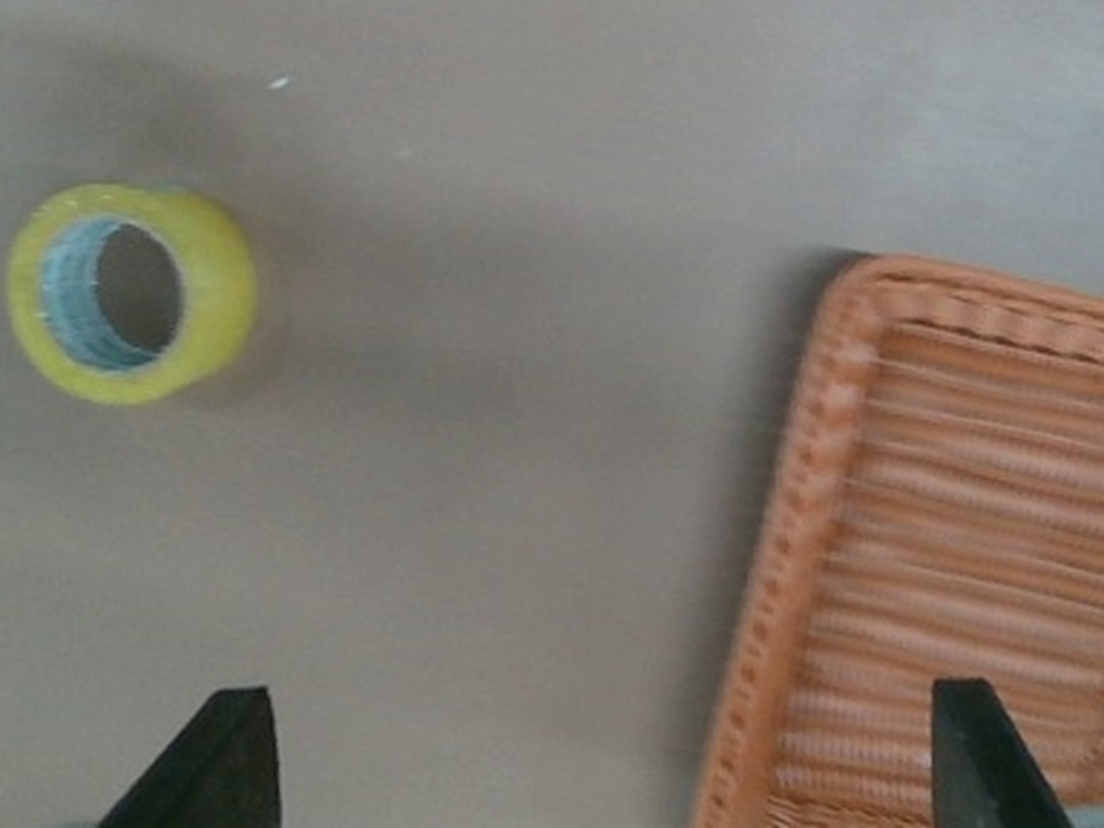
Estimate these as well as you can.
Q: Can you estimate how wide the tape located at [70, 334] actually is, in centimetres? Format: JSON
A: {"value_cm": 12.0}
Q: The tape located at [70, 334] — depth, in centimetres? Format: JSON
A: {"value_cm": 56.7}
